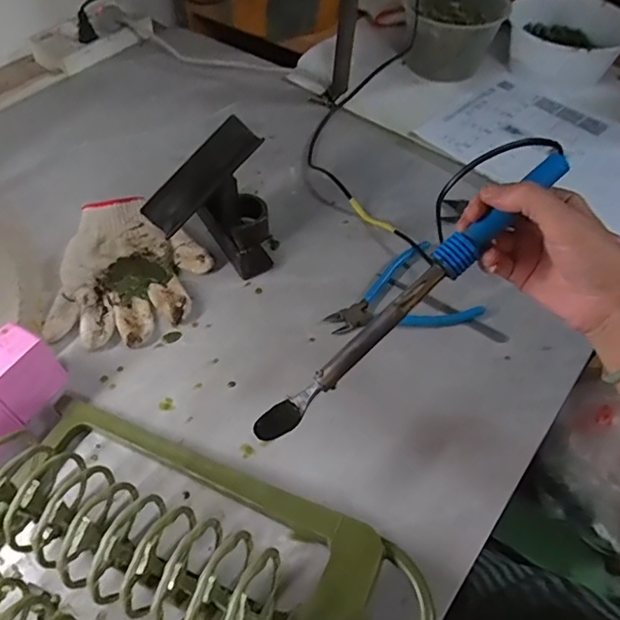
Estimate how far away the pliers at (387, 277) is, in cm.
55.1
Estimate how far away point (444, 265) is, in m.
0.38
